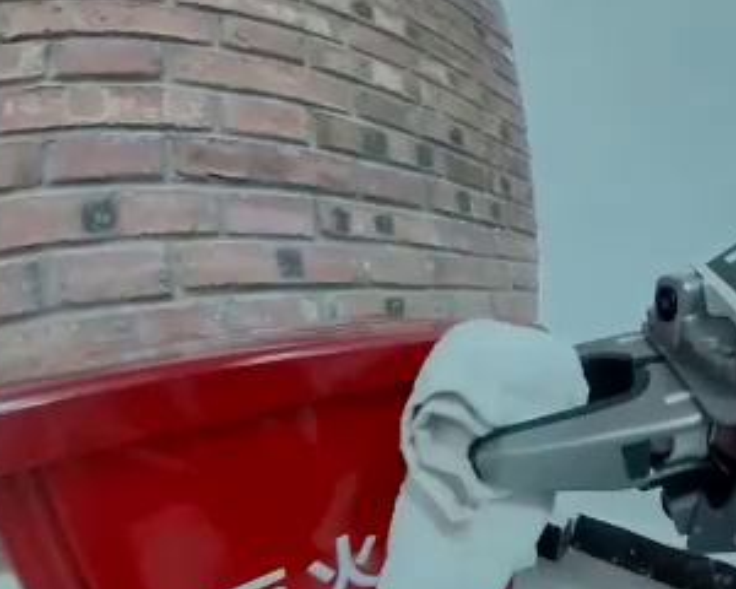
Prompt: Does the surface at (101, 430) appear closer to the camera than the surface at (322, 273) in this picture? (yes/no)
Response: yes

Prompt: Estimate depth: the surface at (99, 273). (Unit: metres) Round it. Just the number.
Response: 0.33

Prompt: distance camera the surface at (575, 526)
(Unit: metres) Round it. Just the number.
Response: 0.66

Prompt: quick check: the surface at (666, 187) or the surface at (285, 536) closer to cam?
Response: surface at (285, 536)

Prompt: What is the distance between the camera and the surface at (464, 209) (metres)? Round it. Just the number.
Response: 0.67

